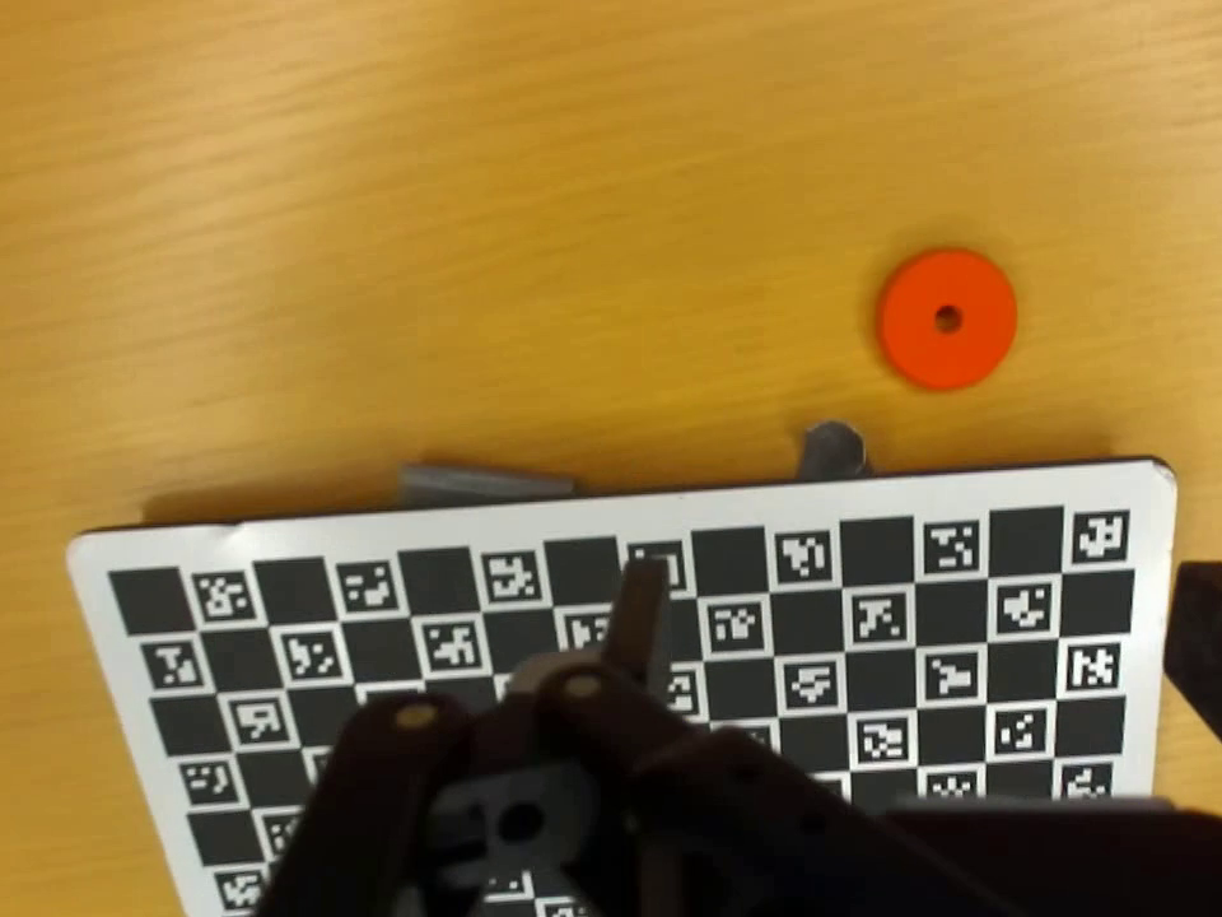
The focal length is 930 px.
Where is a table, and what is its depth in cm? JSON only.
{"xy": [502, 256], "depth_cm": 25.3}
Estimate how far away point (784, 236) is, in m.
0.252
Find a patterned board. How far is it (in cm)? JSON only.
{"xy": [807, 624], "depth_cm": 26.1}
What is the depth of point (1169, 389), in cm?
26.3
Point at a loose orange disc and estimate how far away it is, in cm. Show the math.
Position in the image: (947, 320)
Endpoints: (947, 250), (947, 387)
Size in the image = 387 - 250 = 137 px
True size ~ 3.6 cm
Depth = focal length * true size / size in the image = 930 * 3.6 / 137 = 24.4 cm
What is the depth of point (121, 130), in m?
0.245
